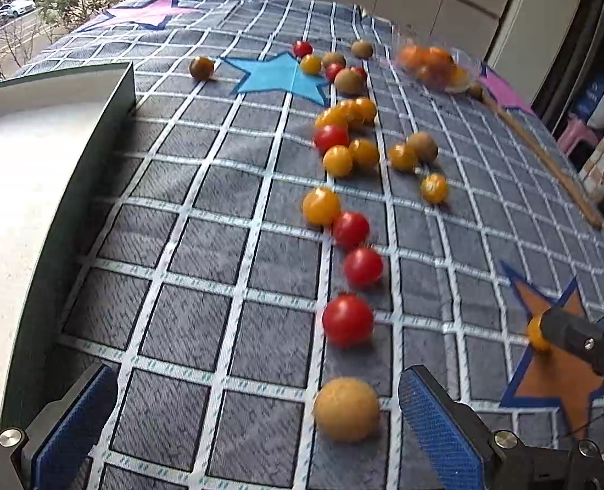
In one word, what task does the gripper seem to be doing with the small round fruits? Picking
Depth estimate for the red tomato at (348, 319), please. About 5.4 inches
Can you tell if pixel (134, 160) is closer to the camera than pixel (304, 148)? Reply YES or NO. YES
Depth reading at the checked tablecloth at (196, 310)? About 5.7 inches
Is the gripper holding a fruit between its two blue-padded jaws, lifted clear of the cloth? No, nothing is lifted between the jaws.
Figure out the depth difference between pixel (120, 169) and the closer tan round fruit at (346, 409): About 3.0 inches
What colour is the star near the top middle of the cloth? Light blue
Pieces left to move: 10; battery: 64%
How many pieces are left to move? 10 pieces
